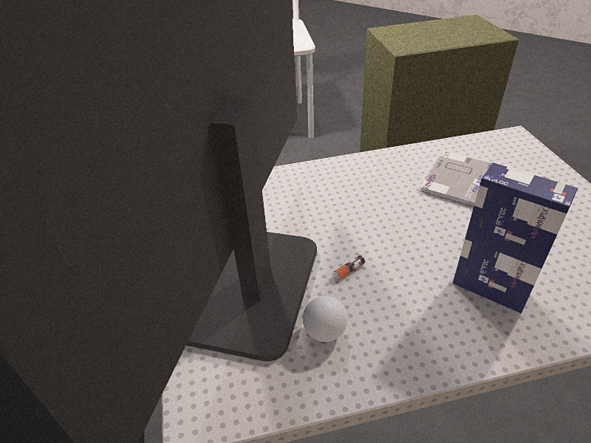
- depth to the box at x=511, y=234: 54.8 cm
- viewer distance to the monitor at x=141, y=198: 35.5 cm
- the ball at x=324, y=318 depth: 55.3 cm
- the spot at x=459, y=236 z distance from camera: 72.1 cm
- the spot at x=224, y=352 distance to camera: 57.8 cm
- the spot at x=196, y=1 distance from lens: 39.9 cm
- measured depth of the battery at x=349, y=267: 66.4 cm
